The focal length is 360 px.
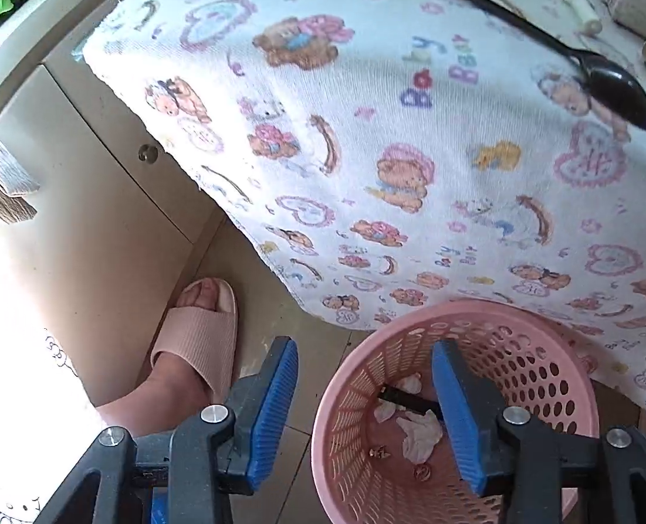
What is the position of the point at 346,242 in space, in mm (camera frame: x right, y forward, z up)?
(15, 233, 12)

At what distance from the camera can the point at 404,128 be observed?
0.376 feet

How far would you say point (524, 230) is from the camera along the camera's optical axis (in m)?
0.142

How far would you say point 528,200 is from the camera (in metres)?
0.123

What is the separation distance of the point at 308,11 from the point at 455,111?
2.69 inches

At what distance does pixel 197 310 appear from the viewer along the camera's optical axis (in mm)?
454

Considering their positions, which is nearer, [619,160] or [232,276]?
[619,160]

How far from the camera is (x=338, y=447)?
0.968 ft

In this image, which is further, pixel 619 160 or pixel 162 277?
pixel 162 277

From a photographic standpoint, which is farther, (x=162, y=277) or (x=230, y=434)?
(x=162, y=277)

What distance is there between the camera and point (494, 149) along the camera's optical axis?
0.106m

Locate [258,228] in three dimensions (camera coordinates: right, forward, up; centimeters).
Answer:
(-4.6, 25.5, 2.4)

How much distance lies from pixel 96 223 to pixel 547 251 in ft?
1.183

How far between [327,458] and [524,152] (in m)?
0.253

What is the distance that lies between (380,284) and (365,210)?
126mm

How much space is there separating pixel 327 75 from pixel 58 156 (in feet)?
0.817

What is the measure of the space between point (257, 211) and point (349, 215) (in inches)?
2.52

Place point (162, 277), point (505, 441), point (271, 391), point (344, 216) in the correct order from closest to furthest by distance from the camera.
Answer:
point (505, 441) < point (271, 391) < point (344, 216) < point (162, 277)

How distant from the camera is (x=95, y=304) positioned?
12.89 inches

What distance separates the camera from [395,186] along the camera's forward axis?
14.9 centimetres

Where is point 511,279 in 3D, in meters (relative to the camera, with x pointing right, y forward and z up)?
(0.116, 0.201, -0.011)

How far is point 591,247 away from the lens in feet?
0.428

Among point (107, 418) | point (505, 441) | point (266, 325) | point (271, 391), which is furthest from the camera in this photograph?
point (266, 325)
